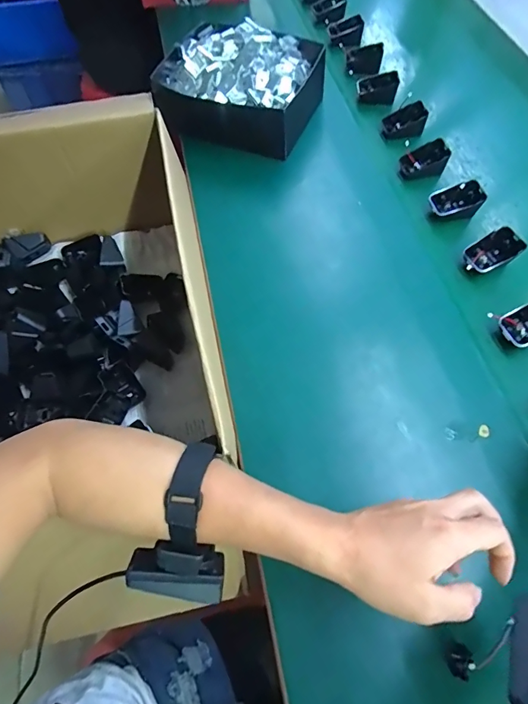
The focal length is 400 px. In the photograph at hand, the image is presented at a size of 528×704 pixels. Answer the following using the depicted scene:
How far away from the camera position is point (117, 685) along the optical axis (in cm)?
42.1

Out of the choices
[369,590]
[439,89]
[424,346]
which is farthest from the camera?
[439,89]

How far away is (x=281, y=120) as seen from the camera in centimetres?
59.3

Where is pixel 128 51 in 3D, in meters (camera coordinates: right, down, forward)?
(-0.469, -1.041, 1.385)

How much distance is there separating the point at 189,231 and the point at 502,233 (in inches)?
16.24

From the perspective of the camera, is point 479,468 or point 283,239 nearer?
point 479,468

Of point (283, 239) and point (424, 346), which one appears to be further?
point (283, 239)

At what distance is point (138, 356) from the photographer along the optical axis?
0.63 m

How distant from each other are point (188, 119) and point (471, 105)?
1.04 m

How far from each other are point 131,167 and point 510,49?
110.2 centimetres

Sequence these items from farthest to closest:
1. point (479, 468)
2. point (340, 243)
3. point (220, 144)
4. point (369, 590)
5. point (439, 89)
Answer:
point (439, 89) → point (220, 144) → point (340, 243) → point (479, 468) → point (369, 590)

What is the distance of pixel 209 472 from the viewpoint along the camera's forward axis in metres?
0.30

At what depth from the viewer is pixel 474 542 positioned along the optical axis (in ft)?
0.91

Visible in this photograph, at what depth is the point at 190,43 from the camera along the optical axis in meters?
0.65

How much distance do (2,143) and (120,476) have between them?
519 mm

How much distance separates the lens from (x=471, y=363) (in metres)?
0.48

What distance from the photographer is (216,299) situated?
0.55 m

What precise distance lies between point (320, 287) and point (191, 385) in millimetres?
249

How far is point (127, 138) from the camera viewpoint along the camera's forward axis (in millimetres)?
584

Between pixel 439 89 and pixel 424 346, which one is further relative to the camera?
pixel 439 89

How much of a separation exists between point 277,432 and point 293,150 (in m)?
0.46

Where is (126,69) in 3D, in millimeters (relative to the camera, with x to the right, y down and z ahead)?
(-496, -1017, 1440)

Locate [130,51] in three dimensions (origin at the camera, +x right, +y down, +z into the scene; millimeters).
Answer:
(-460, -1039, 1382)
